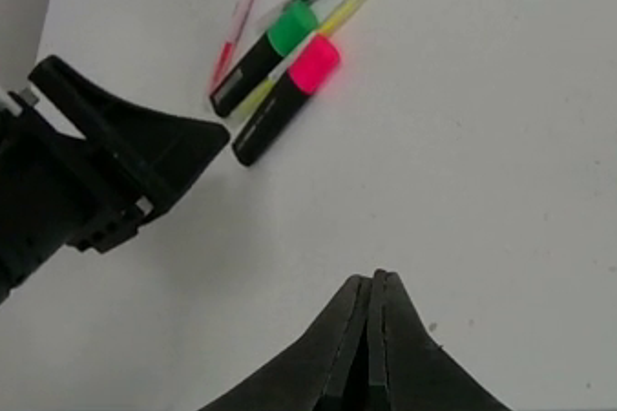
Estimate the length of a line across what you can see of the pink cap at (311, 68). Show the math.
True span ~ 3.6 cm
Endpoints: (299, 86), (331, 42)
Span in pixels = sqrt((331 - 299)**2 + (86 - 42)**2) = 54 px
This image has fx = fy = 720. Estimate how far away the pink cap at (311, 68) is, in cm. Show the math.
Depth = focal length * true span / span in pixels = 720 * 3.6 / 54 = 48.0 cm
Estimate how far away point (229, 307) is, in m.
0.504
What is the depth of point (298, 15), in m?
0.485
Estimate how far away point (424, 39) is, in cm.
43.8
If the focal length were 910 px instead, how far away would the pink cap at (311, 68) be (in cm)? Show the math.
Depth = focal length * true span / span in pixels = 910 * 3.6 / 54 = 60.7 cm
